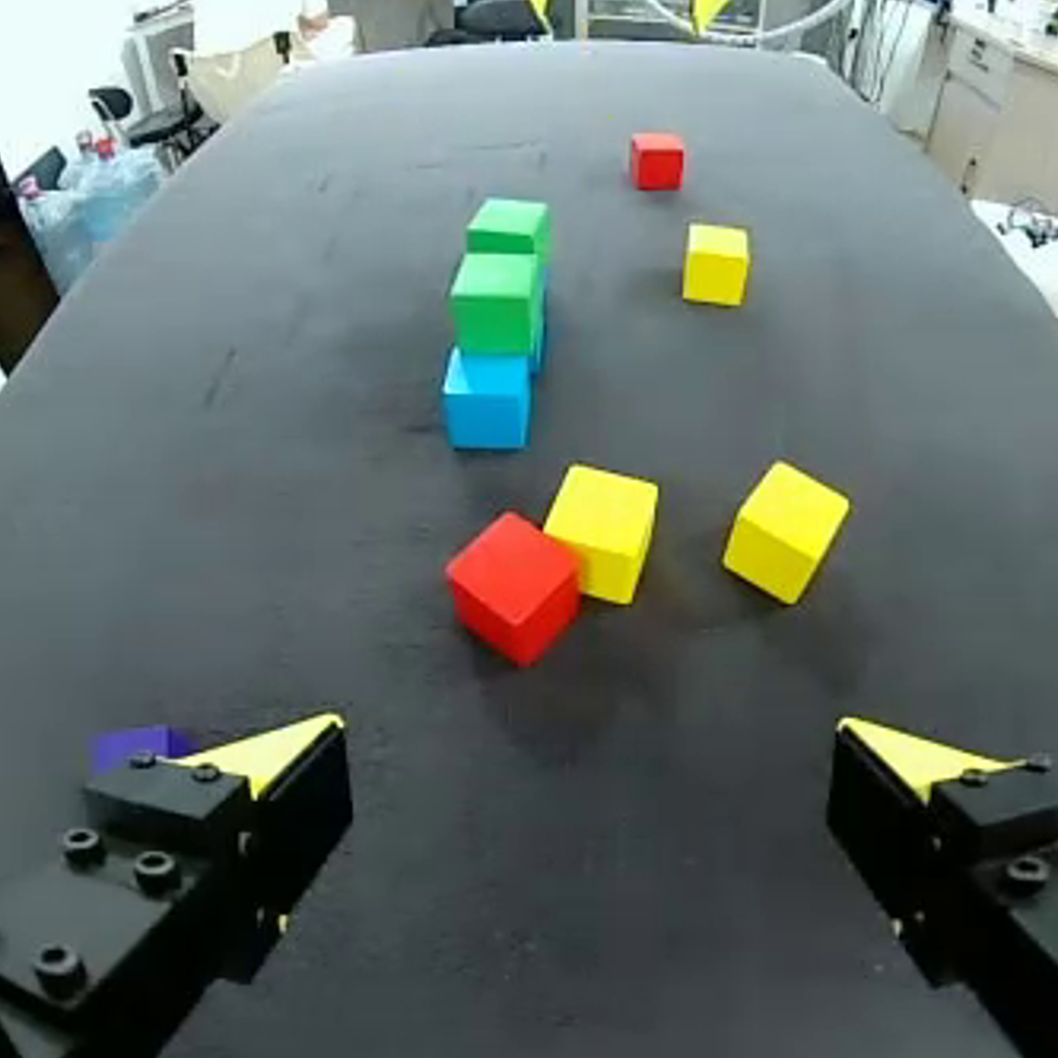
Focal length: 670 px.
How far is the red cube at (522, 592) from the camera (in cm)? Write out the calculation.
True size ≈ 4.0 cm
Edges: (471, 541), (561, 631)
Apparent size = √((561 − 471)² + (631 − 541)²) = 127 px
Distance from the camera = focal length × true size ÷ apparent size = 670 × 4.0 ÷ 127 = 21.1 cm
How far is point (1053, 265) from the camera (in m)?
1.538
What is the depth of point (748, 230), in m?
0.390
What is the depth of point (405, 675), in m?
0.206
